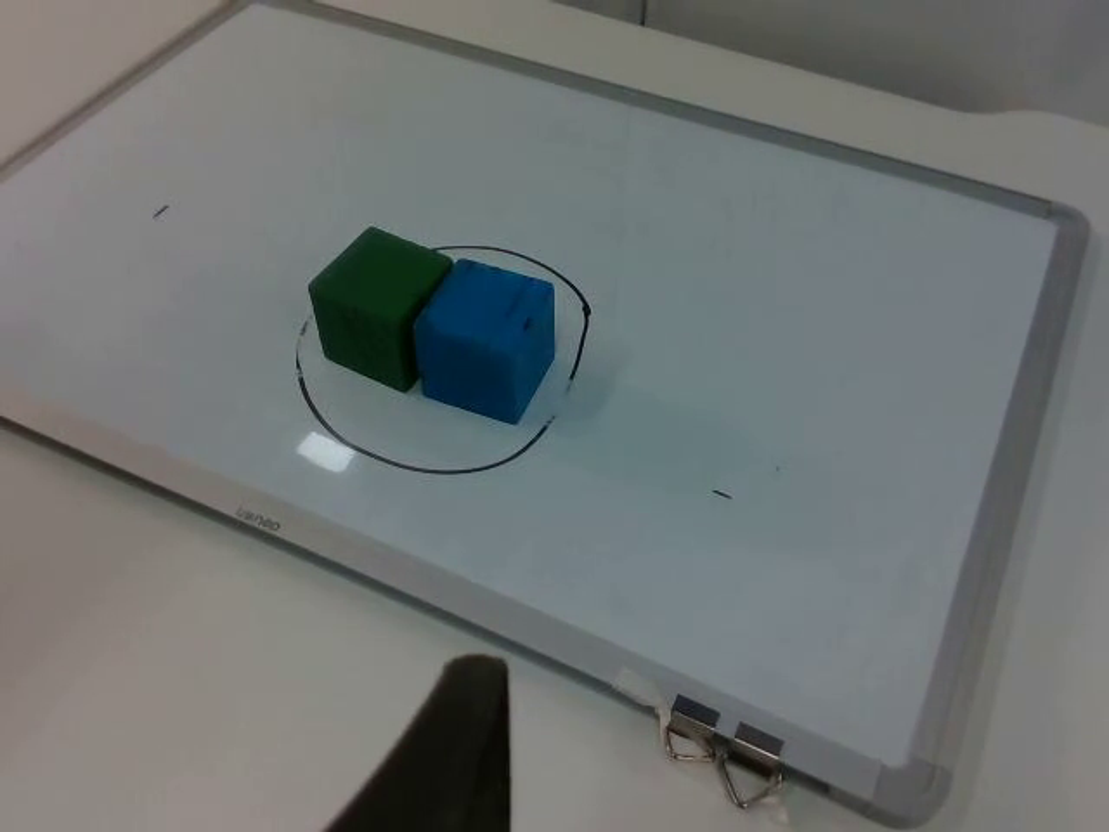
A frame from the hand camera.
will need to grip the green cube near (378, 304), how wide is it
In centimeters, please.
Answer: 5.3 centimeters
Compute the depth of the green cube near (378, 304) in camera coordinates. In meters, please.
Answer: 0.477 meters
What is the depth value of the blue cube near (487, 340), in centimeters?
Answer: 46.1 centimeters
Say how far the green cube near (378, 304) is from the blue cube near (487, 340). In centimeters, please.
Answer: 5.5 centimeters
